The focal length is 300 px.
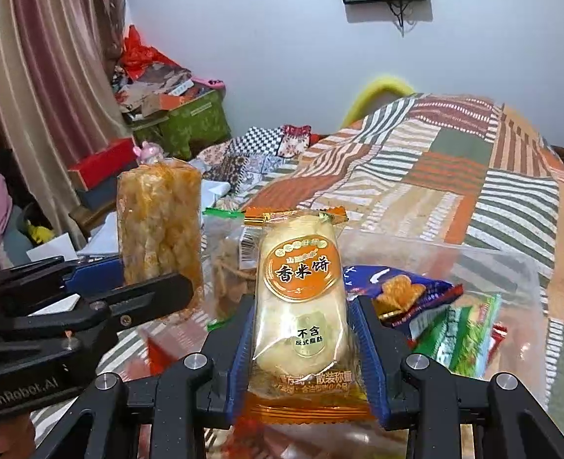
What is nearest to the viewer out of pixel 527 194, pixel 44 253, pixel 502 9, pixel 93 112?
pixel 527 194

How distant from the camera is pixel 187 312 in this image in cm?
14.4

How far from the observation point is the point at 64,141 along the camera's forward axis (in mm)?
1362

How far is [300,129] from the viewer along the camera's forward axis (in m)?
1.043

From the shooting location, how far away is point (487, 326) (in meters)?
0.145

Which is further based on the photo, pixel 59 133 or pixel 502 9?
pixel 59 133

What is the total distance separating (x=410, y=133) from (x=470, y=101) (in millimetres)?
215

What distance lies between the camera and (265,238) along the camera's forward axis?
0.437 feet

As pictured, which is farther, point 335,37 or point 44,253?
point 335,37

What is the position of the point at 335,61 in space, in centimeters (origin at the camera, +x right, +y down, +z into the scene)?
(26.1, -86.2, 137.5)

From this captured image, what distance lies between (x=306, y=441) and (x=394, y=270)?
0.429 feet

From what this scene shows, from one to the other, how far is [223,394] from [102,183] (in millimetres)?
1184

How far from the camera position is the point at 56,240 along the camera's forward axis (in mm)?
629

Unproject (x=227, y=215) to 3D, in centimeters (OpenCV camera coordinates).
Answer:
(-4.5, -1.2, 24.7)

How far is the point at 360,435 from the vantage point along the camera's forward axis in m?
0.166

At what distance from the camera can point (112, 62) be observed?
160.8 centimetres

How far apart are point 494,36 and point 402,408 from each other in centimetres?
156.5

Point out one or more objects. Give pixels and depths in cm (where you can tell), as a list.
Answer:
- orange label [302, 298]: 10.6 cm
- green packet [459, 332]: 15.3 cm
- clear plastic bin [484, 258]
- patchwork quilt [435, 179]: 39.6 cm
- blue chip bag [400, 293]: 16.0 cm
